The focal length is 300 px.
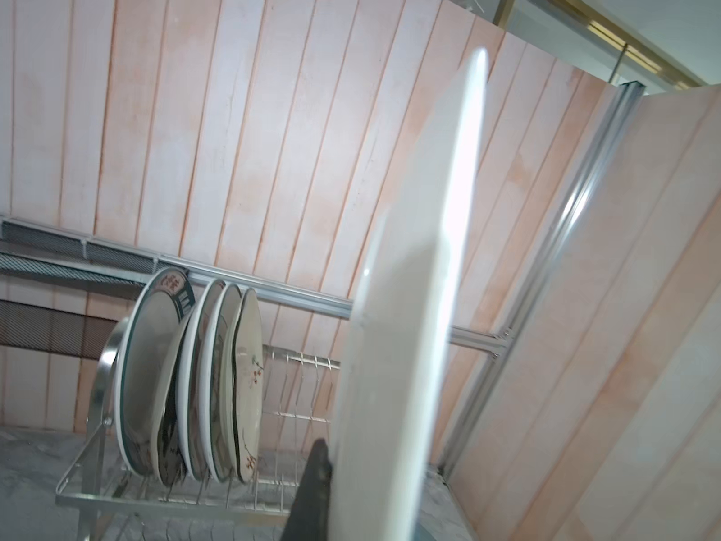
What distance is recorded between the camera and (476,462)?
2.621 feet

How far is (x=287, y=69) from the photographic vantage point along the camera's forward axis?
0.53 meters

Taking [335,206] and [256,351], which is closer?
[256,351]

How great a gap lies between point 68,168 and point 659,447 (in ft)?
3.44

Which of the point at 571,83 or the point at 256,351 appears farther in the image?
the point at 571,83

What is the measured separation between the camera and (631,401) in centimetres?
55.8

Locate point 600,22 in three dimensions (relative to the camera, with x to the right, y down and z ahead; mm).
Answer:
(759, -738, 1047)

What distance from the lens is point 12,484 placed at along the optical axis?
0.45 metres

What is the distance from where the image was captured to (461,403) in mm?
846

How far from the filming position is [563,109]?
2.171 ft

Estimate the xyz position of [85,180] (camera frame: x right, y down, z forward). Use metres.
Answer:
(-0.466, -0.142, 0.483)

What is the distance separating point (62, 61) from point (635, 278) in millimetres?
1024

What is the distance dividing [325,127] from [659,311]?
66.1cm

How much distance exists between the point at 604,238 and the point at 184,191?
0.84 metres

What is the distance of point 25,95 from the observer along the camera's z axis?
432mm

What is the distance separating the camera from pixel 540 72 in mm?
632

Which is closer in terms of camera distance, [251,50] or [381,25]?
[251,50]

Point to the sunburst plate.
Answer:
[403,350]
